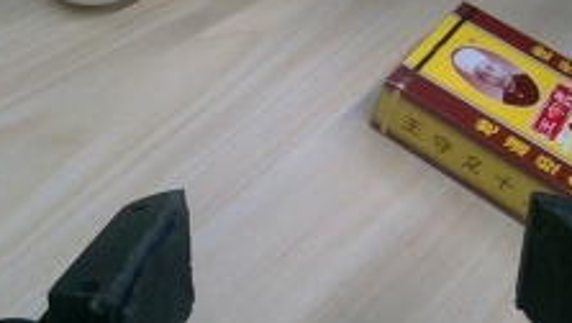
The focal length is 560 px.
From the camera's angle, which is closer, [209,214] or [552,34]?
[209,214]

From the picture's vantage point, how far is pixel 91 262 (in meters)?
0.07

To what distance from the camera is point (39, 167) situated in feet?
0.58

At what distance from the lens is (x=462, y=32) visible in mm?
200

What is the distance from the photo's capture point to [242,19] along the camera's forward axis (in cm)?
22.6

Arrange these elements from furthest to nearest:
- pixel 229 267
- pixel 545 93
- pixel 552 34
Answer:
pixel 552 34
pixel 545 93
pixel 229 267

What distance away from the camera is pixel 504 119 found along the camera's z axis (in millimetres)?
176

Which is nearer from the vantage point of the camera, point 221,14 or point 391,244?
point 391,244

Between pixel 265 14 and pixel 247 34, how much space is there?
15mm

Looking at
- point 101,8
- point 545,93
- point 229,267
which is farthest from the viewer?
point 101,8

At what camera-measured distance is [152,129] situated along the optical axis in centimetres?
18.9

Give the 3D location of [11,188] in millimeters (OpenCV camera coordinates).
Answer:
(-82, 8, 170)

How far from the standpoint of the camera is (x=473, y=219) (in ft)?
0.59

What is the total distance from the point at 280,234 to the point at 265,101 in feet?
0.18

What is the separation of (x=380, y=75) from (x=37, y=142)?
0.408 ft

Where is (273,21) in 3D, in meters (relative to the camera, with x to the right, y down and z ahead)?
(-0.005, -0.056, 0.228)

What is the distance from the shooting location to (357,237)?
17.3cm

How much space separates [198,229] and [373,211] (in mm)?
56

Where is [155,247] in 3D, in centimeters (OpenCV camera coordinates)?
(-1.8, 1.2, 7.7)

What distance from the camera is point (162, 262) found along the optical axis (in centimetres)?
7.8

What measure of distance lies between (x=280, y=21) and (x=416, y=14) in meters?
0.06

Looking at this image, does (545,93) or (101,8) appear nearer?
(545,93)
